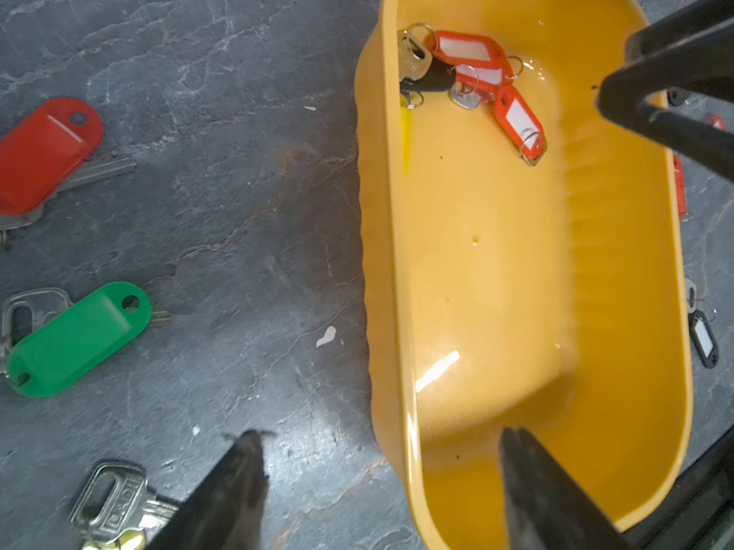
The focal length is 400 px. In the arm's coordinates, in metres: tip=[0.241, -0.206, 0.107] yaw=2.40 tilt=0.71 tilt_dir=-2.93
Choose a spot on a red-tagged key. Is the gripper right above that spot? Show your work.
Red-tagged key: pixel (23, 167)
Where the gripper would land: (287, 354)
Offset right in the image ≈ -0.099 m
Offset up in the image ≈ 0.074 m
Image right, in the arm's axes = (cos(yaw), sin(yaw)) = (cos(2.40), sin(2.40)) = (-0.737, 0.675)
Image up, in the arm's axes = (-sin(yaw), cos(yaw)) = (-0.675, -0.737)
Move = offset right · image right + offset up · image up = -0.099 · (-0.737, 0.675) + 0.074 · (-0.675, -0.737) = (0.023, -0.121) m
Goal = tip + move = (0.241, -0.206) + (0.023, -0.121) = (0.264, -0.327) m
Distance to move = √(0.023² + (-0.121)²) = 0.123 m
Lined up (within 0.02 m)? 0.123 ≥ 0.02, so no
